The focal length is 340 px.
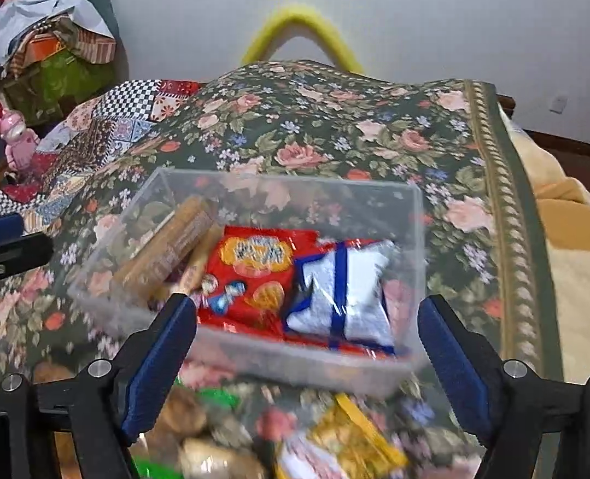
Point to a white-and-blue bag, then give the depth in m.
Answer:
(343, 295), 0.234 m

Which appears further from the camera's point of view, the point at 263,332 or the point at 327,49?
the point at 327,49

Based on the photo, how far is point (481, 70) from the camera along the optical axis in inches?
46.29

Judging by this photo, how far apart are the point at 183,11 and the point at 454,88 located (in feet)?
4.162

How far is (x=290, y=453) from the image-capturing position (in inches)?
6.92

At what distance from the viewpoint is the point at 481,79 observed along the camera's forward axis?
120.4 centimetres

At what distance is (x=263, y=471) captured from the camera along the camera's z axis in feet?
0.542

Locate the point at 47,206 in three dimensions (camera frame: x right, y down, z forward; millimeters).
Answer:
(-562, -63, 616)

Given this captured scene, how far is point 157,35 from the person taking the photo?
4.201 ft

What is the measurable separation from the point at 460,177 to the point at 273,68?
47.7 cm

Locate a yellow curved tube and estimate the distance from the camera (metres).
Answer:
[299, 27], 1.198 metres

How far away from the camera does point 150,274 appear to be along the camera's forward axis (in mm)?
253

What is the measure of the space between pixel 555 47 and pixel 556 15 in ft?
0.516

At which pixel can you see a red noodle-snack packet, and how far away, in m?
(255, 273), 0.275 m

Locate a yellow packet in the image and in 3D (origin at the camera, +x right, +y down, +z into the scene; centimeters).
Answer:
(343, 459), at (2.8, 13.4, 17.3)

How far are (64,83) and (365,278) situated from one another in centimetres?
155.3

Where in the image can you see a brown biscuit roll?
(168,249)

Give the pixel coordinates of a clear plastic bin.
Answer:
(403,202)

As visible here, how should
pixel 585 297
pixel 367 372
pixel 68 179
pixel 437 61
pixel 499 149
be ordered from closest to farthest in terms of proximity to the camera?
pixel 367 372, pixel 585 297, pixel 499 149, pixel 68 179, pixel 437 61

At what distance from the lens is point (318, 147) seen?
1.395 ft

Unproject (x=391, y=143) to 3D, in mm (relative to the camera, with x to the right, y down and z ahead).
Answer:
(135, -133, 448)

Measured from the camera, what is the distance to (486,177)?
36.2 centimetres

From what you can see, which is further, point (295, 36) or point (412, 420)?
point (295, 36)
